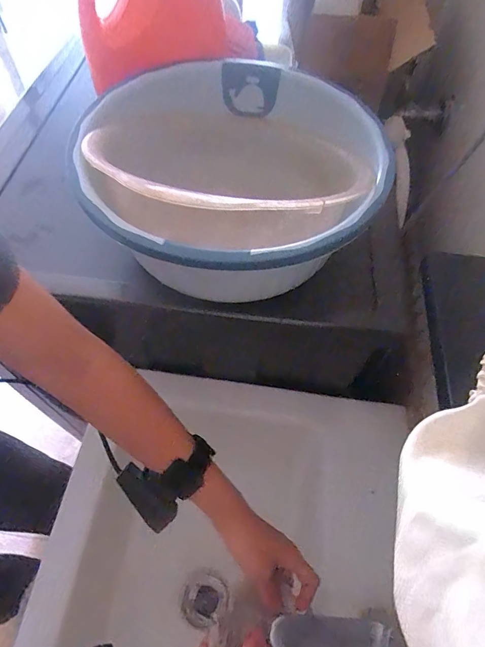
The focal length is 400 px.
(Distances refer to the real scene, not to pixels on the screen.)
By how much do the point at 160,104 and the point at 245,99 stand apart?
106 millimetres

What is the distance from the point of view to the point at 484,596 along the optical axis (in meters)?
0.144

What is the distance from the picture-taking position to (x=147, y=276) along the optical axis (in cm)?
45.0

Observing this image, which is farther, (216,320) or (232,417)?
(232,417)

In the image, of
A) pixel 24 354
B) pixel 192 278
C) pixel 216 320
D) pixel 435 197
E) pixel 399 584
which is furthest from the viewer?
pixel 435 197

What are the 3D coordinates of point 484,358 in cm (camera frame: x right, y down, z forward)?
(13.5, 2.0, 22.1)

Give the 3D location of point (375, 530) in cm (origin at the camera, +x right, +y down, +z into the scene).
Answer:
(16.4, 25.5, 48.8)

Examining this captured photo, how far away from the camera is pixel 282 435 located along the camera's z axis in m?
0.560

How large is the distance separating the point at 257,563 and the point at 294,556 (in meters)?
0.039

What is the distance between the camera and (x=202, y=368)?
22.41 inches

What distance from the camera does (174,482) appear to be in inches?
15.47

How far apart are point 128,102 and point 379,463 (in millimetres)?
556

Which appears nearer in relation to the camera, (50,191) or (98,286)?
(98,286)

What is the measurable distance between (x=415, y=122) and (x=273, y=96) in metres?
0.217

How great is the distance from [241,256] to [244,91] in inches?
10.22

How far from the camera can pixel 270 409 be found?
0.572m

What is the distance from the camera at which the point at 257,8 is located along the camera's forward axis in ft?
2.597

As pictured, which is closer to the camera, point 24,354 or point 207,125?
point 24,354

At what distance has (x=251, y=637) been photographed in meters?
0.376

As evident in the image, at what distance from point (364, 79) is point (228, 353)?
45.9 cm

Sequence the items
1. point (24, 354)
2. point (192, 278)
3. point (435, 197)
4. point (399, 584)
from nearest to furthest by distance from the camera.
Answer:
point (399, 584), point (24, 354), point (192, 278), point (435, 197)

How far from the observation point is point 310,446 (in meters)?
0.549

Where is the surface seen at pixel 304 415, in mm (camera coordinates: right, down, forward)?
(88, 131, 565)
